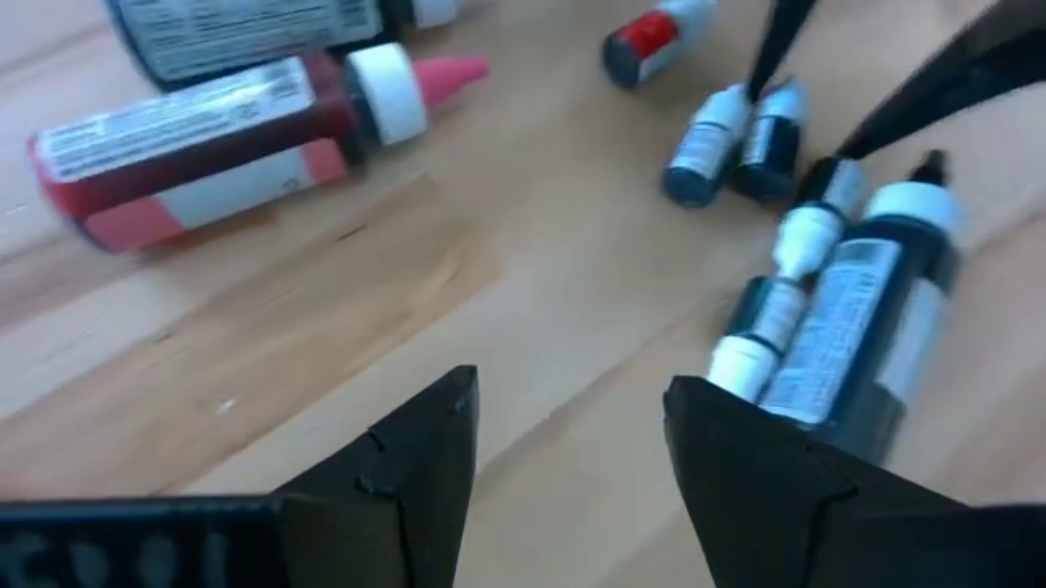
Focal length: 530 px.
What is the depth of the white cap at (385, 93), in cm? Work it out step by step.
Actual size ≈ 1.5 cm
Edges: (369, 101), (415, 80)
Apparent size = sqrt((415 - 369)^2 + (101 - 80)^2) = 51 px
Distance = focal length * actual size / apparent size = 530 * 1.5 / 51 = 15.6 cm
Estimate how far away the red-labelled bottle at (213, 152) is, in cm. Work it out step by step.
Actual size ≈ 12.0 cm
Edges: (51, 201), (486, 71)
Apparent size = sqrt((486 - 51)^2 + (201 - 71)^2) = 454 px
Distance = focal length * actual size / apparent size = 530 * 12.0 / 454 = 14.0 cm
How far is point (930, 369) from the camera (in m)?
0.181
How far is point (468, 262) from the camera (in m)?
0.169
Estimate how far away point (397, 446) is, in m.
0.070
